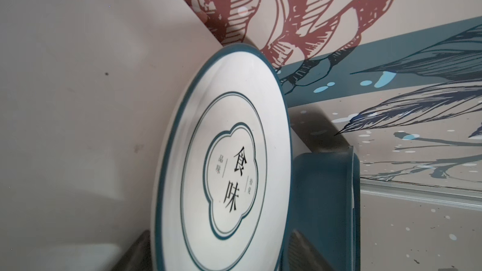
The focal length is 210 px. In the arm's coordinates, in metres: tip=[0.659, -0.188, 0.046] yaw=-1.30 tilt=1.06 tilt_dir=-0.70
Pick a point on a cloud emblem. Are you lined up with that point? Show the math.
Cloud emblem: pixel (222, 134)
Spot straight below the gripper: (185, 230)
Gap right in the picture ≈ 0.037 m
Gap up in the picture ≈ 0.046 m
Picture right, in the arm's axes = (cos(yaw), sin(yaw)) = (cos(-1.30), sin(-1.30)) = (0.267, -0.964)
Picture up, in the arm's axes = (-sin(yaw), cos(yaw)) = (0.964, 0.267)
Move = gap right * picture right + gap up * picture up = 0.037 * (0.267, -0.964) + 0.046 * (0.964, 0.267) = (0.054, -0.023) m
Goal = tip + move = (0.659, -0.188) + (0.054, -0.023) = (0.713, -0.211) m
Length of the move = sqrt(0.054^2 + (-0.023)^2) = 0.059 m
Lined up (within 0.02 m)? 0.059 >= 0.02, so no
